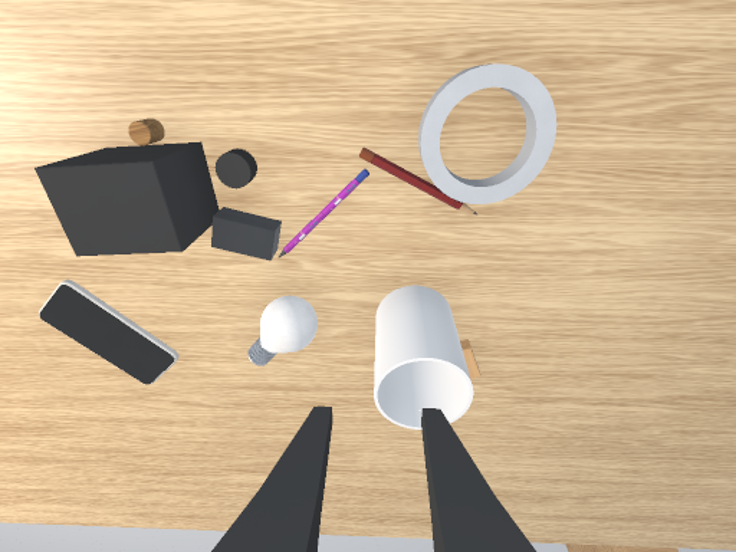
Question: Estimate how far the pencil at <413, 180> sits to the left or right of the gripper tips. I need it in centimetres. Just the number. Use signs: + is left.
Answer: -3.0

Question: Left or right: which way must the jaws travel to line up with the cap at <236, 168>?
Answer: left

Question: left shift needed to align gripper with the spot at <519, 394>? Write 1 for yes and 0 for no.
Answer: 0

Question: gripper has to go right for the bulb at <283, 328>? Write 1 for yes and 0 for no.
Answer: 0

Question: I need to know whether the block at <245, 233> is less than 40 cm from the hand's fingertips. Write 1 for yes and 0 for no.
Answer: 1

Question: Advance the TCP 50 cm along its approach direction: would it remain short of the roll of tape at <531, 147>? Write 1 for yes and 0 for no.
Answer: 0

